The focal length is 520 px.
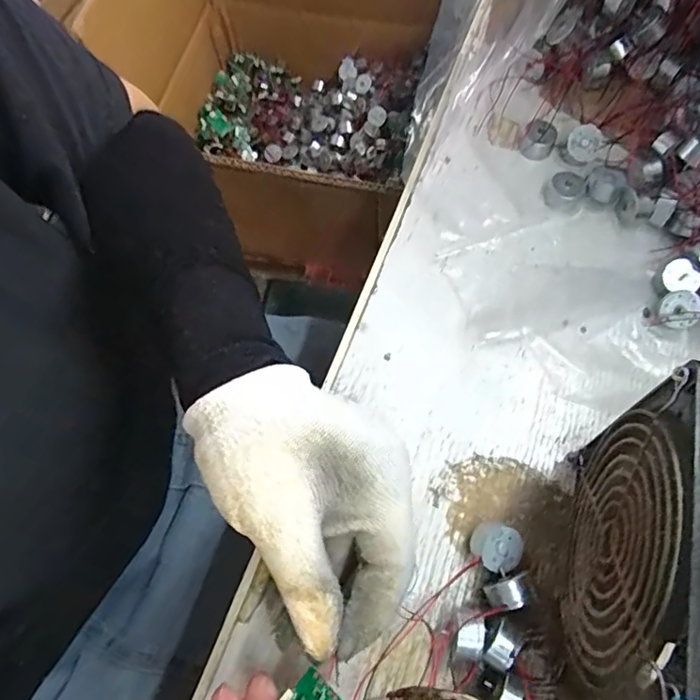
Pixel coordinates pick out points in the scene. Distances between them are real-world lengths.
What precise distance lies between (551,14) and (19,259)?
35.6 centimetres

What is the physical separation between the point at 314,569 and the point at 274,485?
37mm

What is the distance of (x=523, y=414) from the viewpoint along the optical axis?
11.72 inches

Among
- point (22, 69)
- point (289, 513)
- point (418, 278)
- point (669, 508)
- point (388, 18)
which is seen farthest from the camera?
point (388, 18)

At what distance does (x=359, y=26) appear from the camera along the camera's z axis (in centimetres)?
69.8

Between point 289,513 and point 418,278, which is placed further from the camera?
point 418,278

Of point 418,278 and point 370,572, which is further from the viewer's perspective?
point 418,278

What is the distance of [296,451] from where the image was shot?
205 mm

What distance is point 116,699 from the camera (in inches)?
13.11

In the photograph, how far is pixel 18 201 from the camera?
286 mm

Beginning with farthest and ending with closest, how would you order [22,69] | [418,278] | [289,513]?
[418,278]
[22,69]
[289,513]

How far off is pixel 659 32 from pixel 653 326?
0.21m

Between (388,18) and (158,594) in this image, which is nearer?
(158,594)

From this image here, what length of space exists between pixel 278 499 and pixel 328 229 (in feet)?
1.52

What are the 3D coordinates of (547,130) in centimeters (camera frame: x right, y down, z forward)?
(13.7, -14.9, 37.1)

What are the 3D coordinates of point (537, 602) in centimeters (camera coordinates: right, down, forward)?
(9.8, 13.1, 25.4)

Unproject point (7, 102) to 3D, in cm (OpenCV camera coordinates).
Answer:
(-15.6, -11.1, 26.4)

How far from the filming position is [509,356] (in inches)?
12.40

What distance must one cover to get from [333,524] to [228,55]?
2.383 ft

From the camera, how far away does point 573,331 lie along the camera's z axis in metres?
0.32

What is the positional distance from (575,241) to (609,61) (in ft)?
0.48

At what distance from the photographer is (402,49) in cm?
69.4

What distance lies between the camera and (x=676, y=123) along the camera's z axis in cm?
34.2
